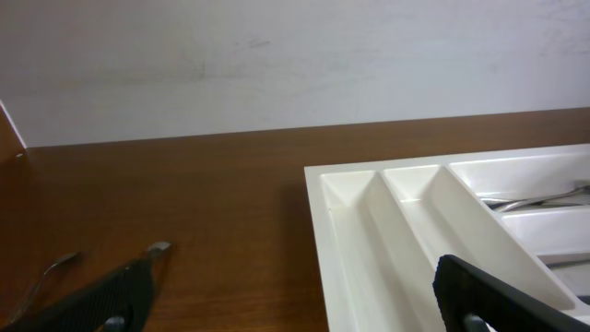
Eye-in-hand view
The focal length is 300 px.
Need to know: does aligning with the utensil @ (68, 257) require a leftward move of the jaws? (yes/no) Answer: yes
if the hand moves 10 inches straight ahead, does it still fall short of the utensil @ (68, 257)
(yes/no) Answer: no
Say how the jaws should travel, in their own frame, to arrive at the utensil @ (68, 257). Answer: 10.3 inches left / 6.8 inches down / 7.4 inches forward
